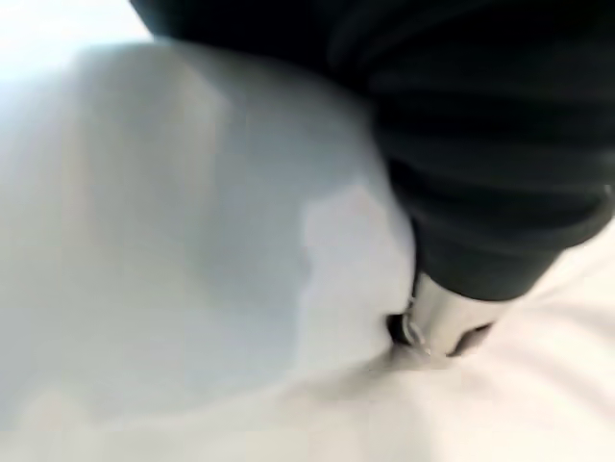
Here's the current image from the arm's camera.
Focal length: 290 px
Operator: How far is the point at x=423, y=350 to the point at x=499, y=262?
1. 7.1 cm 2. 4.1 cm
Robot: 2.
Operator: How far is the point at x=517, y=58 from me, looking through this camera?
1. 3.5 cm 2. 1.7 cm
Robot: 1.
Operator: For this image, is the point at x=287, y=65 less than 4 cm away from the camera?
1. Yes 2. No
Robot: 2.
